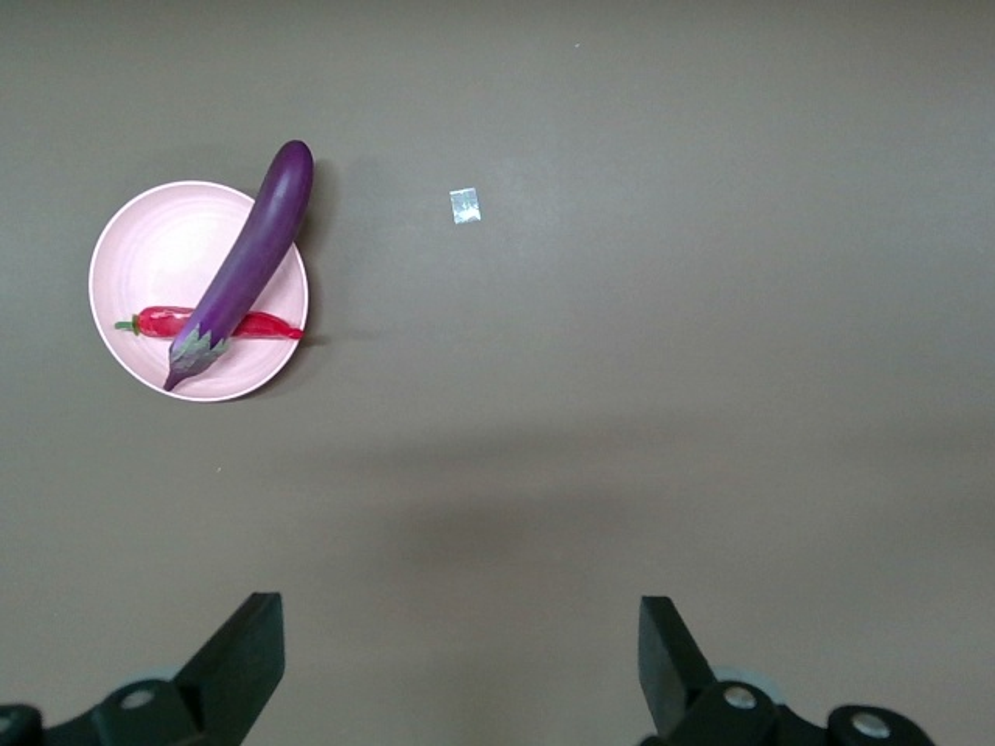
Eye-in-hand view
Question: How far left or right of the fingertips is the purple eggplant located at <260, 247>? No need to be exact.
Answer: Roughly 19 cm to the left for the purple eggplant located at <260, 247>.

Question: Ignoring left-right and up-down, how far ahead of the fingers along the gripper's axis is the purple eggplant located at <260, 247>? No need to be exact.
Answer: That'd be 35 cm.

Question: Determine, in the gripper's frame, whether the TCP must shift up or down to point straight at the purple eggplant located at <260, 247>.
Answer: For pointing at the purple eggplant located at <260, 247>, the required vertical shift in the tool frame is up.

